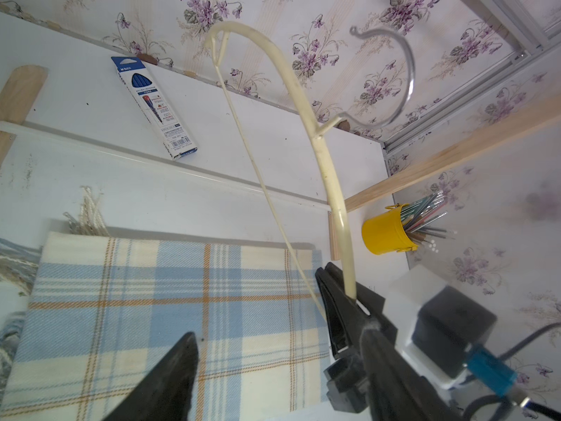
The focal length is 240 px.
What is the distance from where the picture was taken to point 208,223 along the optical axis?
1.421 feet

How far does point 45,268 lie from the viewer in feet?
0.959

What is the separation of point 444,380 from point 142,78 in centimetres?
56.7

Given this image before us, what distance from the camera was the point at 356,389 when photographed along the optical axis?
182 mm

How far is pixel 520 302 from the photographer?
532 mm

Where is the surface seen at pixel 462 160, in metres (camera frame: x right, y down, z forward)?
(0.266, -0.069, 0.341)

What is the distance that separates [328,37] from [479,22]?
31.7 centimetres

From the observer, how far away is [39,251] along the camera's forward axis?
31.8 cm

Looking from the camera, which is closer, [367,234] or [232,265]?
[232,265]

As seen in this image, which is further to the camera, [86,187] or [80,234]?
[86,187]

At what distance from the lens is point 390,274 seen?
0.621 meters

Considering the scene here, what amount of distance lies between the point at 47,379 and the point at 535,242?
880 millimetres

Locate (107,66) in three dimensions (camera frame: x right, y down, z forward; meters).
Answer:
(-0.315, -0.246, 0.431)

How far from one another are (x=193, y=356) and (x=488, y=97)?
0.846 metres

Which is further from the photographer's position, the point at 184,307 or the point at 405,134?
the point at 405,134

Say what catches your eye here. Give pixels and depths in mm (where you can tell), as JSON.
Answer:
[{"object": "blue pencil box", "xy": [155, 109], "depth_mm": 434}, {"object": "hanger", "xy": [326, 164]}, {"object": "metal hook", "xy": [411, 79], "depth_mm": 596}]

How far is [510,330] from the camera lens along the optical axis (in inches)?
21.30

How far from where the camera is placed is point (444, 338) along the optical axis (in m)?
0.121
